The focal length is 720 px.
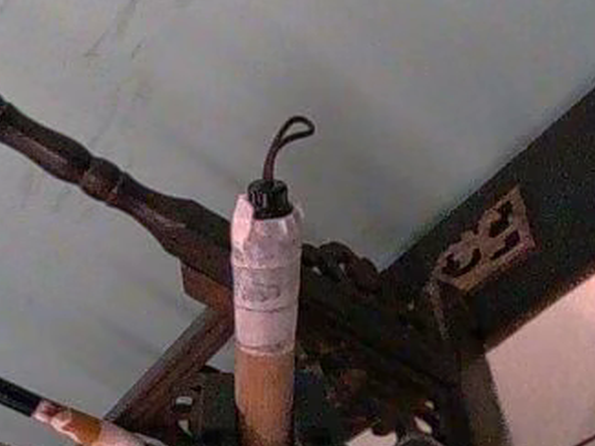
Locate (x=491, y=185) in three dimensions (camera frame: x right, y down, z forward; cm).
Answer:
(8.9, -1.8, 34.1)

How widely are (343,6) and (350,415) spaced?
164 millimetres

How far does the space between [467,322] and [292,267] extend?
0.579ft

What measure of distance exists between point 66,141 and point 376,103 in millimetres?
161

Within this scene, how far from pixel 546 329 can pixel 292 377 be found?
14.5cm

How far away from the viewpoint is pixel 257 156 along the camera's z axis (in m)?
0.35

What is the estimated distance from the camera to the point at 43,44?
312 mm

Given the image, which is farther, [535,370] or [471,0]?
[471,0]

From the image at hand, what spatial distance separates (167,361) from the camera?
267 mm

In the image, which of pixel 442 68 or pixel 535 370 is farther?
pixel 442 68

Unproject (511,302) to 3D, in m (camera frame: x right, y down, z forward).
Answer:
(0.082, 0.030, 0.289)

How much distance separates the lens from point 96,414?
49.8 cm

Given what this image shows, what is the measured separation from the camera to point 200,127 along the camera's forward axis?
1.117ft

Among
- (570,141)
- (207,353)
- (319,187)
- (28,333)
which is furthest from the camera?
(28,333)

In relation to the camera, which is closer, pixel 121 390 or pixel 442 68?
pixel 442 68

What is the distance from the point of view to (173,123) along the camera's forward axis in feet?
1.11

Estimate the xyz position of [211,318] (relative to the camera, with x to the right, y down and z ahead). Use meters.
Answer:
(-0.030, 0.033, 0.249)

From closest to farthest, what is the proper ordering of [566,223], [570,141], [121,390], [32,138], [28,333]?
[32,138], [566,223], [570,141], [28,333], [121,390]

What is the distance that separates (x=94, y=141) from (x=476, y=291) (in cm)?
19.1

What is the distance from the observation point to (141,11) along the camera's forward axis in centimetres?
30.1

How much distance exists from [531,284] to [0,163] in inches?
10.14

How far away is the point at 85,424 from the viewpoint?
0.27 metres

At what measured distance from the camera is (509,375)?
0.27m
